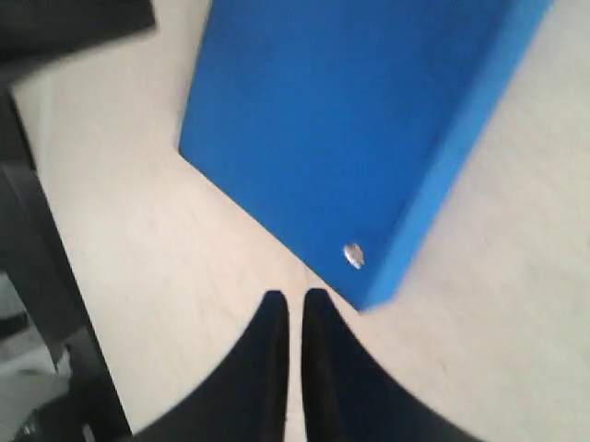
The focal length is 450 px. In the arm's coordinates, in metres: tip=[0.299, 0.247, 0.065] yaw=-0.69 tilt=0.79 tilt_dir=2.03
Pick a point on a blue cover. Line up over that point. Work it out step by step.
Blue cover: at (338, 112)
Spot straight below the gripper: (412, 281)
Gap right in the image ≈ -0.024 m
Gap up in the image ≈ 0.062 m
Image right, in the arm's axes = (cos(yaw), sin(yaw)) = (cos(-0.69), sin(-0.69)) = (0.771, -0.637)
Image up, in the arm's axes = (-sin(yaw), cos(yaw)) = (0.637, 0.771)
Move = gap right * image right + gap up * image up = -0.024 * (0.771, -0.637) + 0.062 * (0.637, 0.771) = (0.021, 0.063) m
New position = tip + move = (0.299, 0.247) + (0.021, 0.063) = (0.320, 0.310) m
Distance to move = sqrt(0.021^2 + 0.063^2) = 0.066 m
Lined up before the move (within 0.02 m)? 0.066 >= 0.02, so no
